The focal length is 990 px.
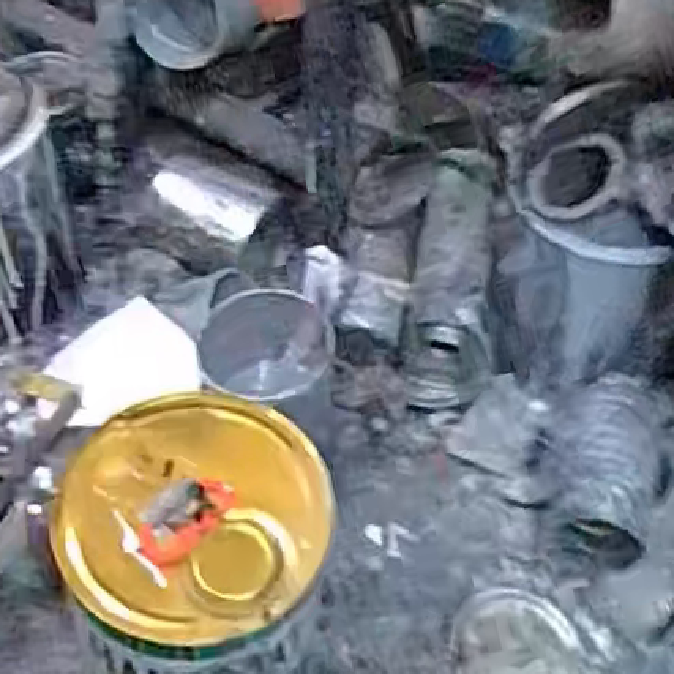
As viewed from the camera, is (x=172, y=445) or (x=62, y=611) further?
(x=62, y=611)

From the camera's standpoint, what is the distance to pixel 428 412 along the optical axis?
868 mm

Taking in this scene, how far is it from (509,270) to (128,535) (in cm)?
37.3

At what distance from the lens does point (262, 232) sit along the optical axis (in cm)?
91.5

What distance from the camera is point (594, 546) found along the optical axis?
0.78 metres

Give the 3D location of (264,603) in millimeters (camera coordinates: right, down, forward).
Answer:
(-41, 147, 560)

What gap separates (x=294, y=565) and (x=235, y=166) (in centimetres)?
48.0

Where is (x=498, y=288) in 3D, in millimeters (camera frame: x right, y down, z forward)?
(129, -40, 801)

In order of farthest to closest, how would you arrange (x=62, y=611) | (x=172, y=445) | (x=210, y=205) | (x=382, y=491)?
(x=210, y=205), (x=382, y=491), (x=62, y=611), (x=172, y=445)

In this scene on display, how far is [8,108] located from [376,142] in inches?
12.94

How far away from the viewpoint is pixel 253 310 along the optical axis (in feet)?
2.56

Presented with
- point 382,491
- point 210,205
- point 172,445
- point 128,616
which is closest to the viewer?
point 128,616

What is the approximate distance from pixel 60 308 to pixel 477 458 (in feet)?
1.30

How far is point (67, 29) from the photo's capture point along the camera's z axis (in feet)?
3.43

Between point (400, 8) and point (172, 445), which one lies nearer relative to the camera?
point (172, 445)

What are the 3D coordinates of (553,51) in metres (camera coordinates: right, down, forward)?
(0.179, -0.237, 0.807)

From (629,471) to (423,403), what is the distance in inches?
7.85

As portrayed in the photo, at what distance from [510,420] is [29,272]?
0.44 meters

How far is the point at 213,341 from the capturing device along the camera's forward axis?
794 millimetres

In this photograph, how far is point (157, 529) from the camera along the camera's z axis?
0.59 meters

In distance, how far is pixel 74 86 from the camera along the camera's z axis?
3.027ft

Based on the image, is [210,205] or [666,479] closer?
[666,479]

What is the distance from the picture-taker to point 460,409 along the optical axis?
0.86 meters
